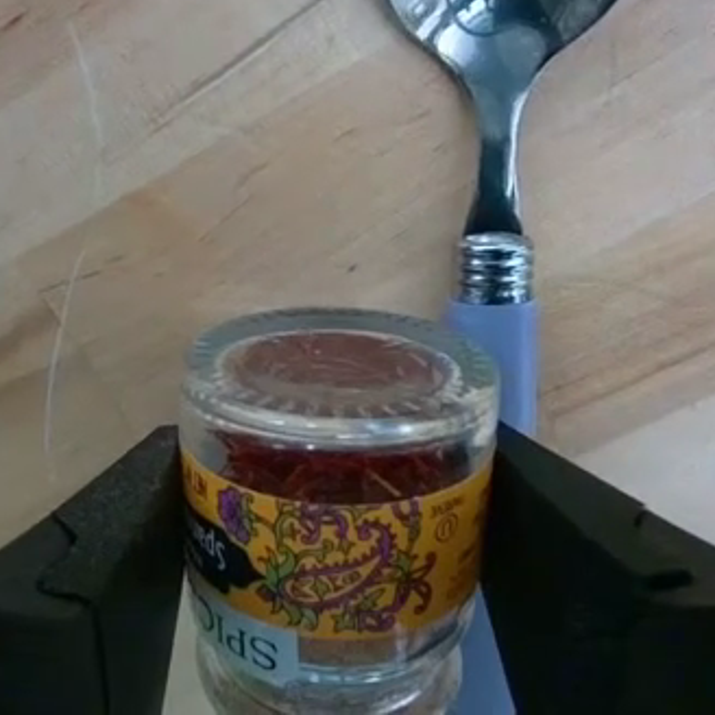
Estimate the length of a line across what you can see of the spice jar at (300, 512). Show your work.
Real size ≈ 3.5 cm
Edge pixels: (188, 512), (482, 512)
Size in pixels = 482 - 188 = 294 px
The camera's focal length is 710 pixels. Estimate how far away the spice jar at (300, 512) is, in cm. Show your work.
Distance from the camera = focal length × real size / size in pixels = 710 × 3.5 / 294 = 8.5 cm
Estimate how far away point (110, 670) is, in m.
0.065
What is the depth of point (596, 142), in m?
0.105
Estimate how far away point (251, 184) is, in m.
0.104
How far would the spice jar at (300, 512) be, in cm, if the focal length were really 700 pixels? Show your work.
Distance from the camera = focal length × real size / size in pixels = 700 × 3.5 / 294 = 8.3 cm
